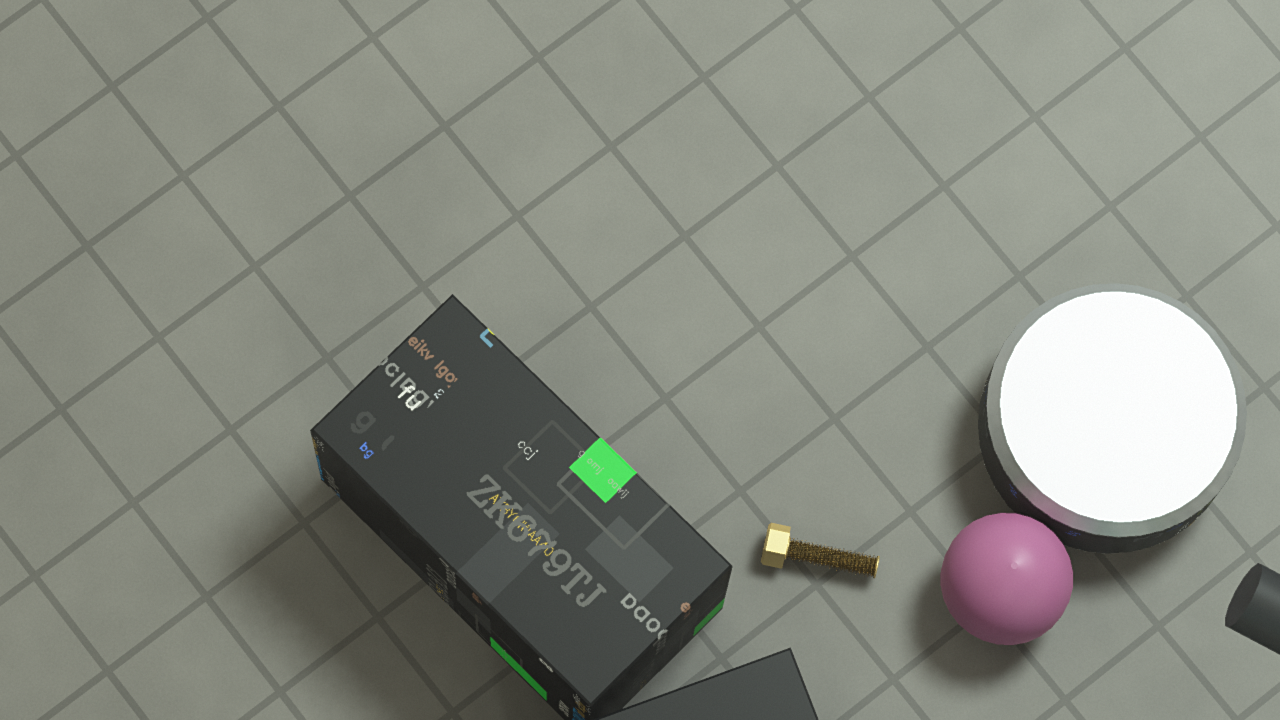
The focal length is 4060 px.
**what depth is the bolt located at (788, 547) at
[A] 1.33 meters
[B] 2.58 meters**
A

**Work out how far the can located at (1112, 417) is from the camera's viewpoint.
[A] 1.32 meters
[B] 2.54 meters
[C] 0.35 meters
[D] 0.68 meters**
A

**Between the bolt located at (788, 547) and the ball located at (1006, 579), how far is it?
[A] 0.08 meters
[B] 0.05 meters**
A

